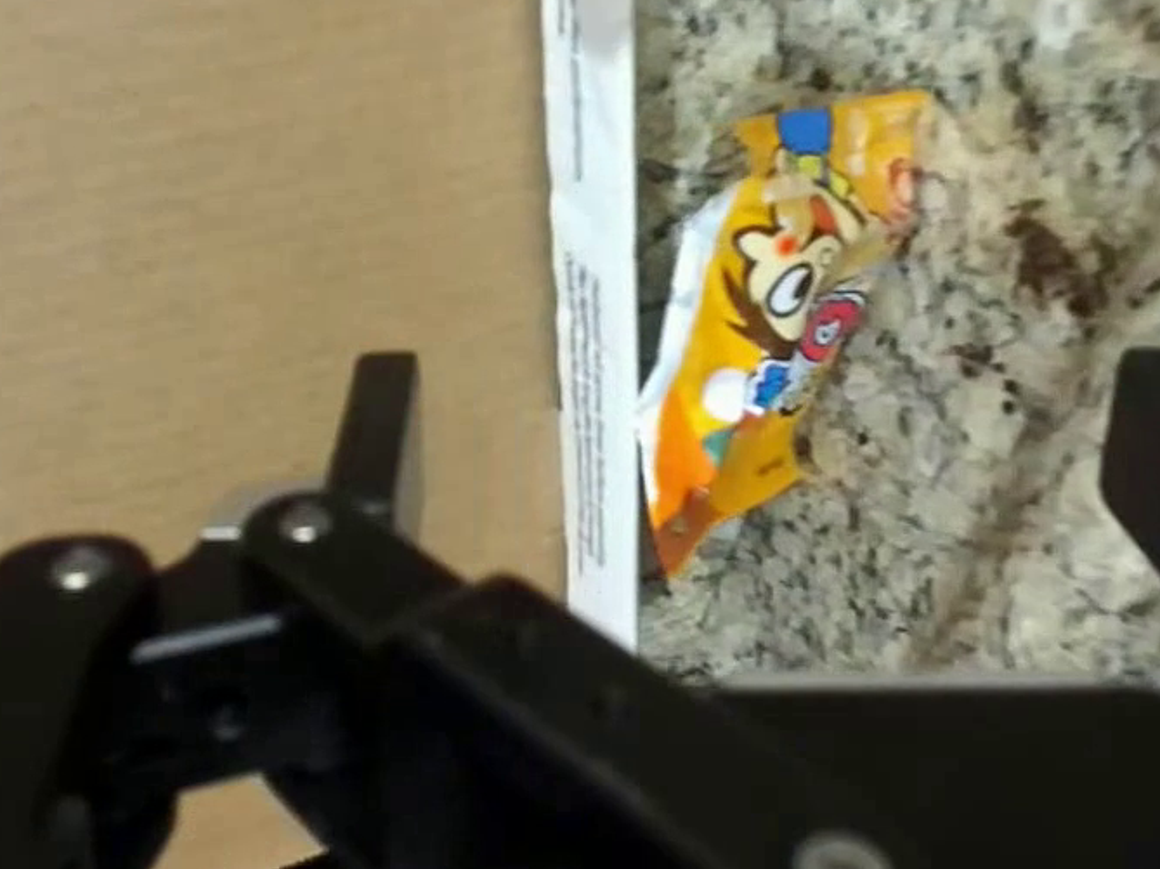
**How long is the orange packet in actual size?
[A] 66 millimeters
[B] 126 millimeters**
[B] 126 millimeters

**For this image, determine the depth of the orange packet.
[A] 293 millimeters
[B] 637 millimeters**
[A] 293 millimeters

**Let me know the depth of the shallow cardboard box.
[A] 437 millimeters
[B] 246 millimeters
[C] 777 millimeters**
[B] 246 millimeters

